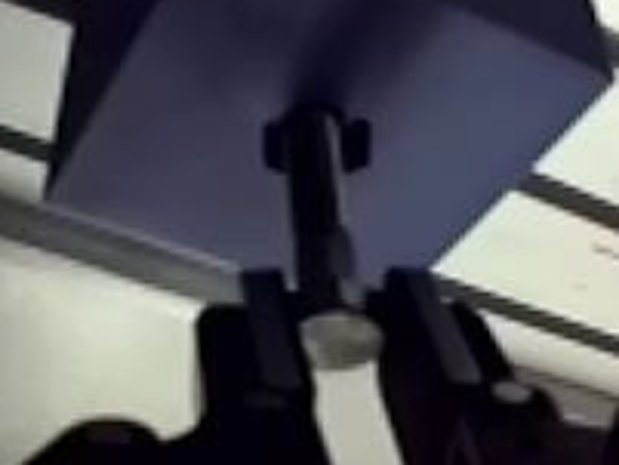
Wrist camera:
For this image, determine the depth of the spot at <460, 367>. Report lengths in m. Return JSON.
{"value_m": 0.150}

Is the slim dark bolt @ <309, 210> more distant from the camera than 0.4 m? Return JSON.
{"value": false}

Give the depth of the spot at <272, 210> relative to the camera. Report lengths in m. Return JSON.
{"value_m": 0.216}

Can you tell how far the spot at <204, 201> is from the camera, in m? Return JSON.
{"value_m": 0.213}

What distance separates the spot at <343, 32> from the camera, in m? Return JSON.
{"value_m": 0.184}

